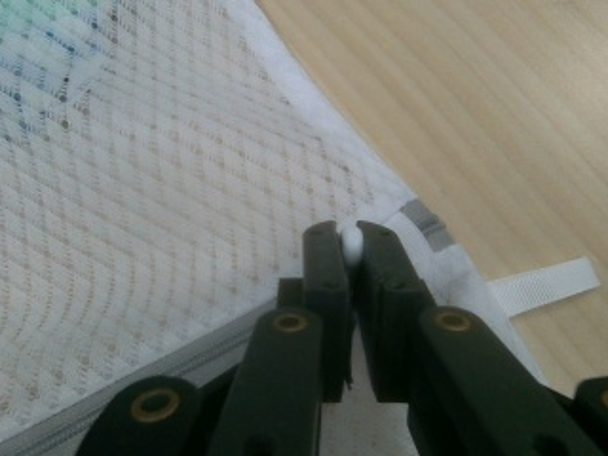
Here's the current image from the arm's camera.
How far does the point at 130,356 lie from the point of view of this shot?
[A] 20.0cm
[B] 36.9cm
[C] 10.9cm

C

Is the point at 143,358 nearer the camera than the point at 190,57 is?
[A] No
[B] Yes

B

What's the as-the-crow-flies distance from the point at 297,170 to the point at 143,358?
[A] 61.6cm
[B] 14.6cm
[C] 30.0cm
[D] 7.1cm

D

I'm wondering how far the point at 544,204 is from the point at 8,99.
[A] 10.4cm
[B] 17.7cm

B

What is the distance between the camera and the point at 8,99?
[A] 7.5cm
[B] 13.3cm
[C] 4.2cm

B

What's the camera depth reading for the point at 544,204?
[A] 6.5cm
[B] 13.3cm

B

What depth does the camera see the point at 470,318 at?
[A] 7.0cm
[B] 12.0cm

A

